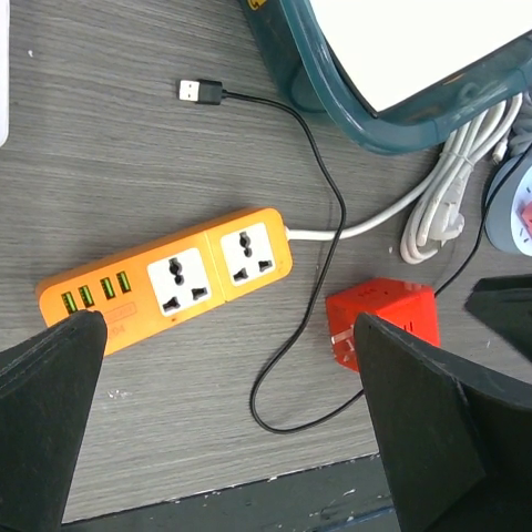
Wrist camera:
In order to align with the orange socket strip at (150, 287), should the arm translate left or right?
My answer: left.
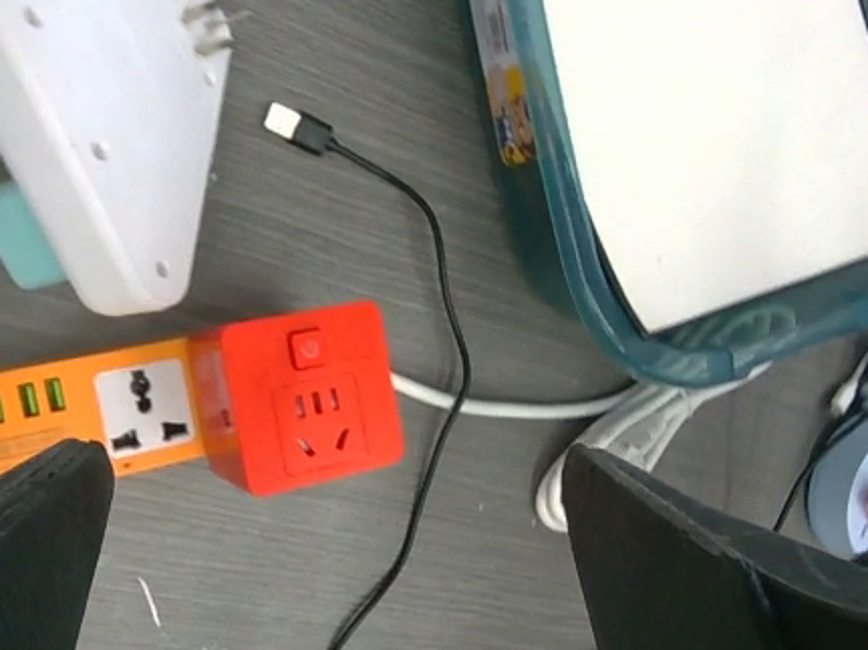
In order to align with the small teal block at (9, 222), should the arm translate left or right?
My answer: left.
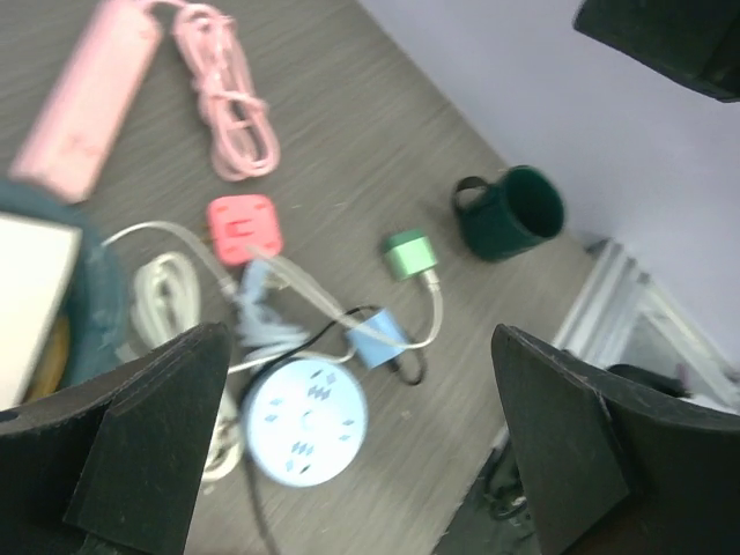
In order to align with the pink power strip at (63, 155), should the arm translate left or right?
My answer: left.
